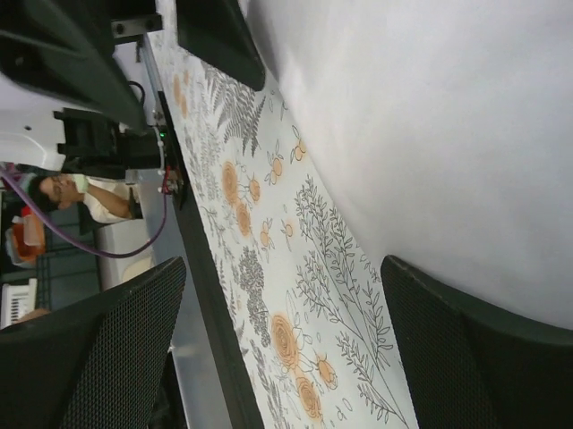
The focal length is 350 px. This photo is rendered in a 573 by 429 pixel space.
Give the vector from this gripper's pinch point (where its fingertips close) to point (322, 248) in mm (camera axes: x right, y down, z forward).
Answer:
(22, -2, 50)

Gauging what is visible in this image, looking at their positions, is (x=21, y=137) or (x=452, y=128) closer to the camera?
(x=452, y=128)

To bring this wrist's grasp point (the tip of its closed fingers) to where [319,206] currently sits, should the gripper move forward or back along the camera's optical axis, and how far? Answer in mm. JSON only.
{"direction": "forward", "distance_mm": 47}

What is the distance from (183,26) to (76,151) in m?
0.308

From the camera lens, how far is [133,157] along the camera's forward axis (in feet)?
1.618

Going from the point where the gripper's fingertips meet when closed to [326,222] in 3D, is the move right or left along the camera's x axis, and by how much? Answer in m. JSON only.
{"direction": "right", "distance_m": 0.023}

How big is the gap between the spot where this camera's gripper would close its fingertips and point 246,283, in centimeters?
17.3

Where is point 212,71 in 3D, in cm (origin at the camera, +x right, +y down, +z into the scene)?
(-6.9, -13.8, 32.7)

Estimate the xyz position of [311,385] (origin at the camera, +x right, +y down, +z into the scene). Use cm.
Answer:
(1.6, 11.1, 23.2)

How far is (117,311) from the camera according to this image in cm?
9.0

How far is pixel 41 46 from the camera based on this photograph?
0.159m

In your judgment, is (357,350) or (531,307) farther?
(357,350)

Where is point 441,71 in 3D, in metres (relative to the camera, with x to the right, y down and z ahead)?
(0.053, -0.050, 0.119)

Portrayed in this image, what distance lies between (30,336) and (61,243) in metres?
2.781

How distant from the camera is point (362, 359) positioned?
0.179 m

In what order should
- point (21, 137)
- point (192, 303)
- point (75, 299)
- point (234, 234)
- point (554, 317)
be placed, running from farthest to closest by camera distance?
point (75, 299), point (192, 303), point (21, 137), point (234, 234), point (554, 317)

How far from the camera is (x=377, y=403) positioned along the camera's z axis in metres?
0.172

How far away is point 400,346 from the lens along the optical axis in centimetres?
12.7

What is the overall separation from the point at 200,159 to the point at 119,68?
25.7 centimetres

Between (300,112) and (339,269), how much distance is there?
91mm

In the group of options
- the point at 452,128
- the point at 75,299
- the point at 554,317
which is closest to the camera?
the point at 554,317

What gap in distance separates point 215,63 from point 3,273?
2862 mm

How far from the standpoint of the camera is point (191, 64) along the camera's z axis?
1.262 ft

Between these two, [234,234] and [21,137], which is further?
[21,137]

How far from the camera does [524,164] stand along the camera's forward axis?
0.100 metres

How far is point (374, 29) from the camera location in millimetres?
143

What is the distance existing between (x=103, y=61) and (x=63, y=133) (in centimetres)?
36.3
